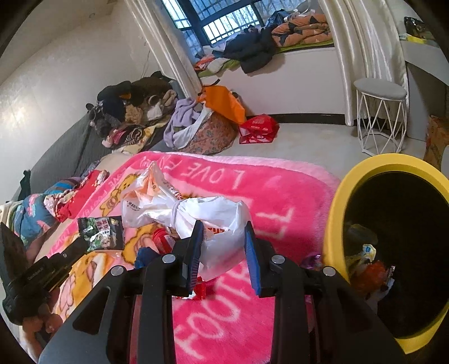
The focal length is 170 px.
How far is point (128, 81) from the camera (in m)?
1.30
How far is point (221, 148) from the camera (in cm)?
151.5
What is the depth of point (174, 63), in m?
1.39
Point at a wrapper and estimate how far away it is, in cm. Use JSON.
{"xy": [102, 233], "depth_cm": 17.3}
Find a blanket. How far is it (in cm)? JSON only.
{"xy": [252, 185], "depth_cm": 29.5}
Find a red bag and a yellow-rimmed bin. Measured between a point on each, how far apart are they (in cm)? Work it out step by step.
Red bag: pixel (259, 126), depth ≈ 138.4 cm
Yellow-rimmed bin: pixel (337, 213), depth ≈ 15.5 cm
Offset in the image plane ≈ 55.1 cm
Depth offset = 138.4 − 15.5 = 122.9 cm
Straight-line distance = √(offset in the image plane² + depth offset²) = √(55.1² + 122.9²) = 134.7 cm
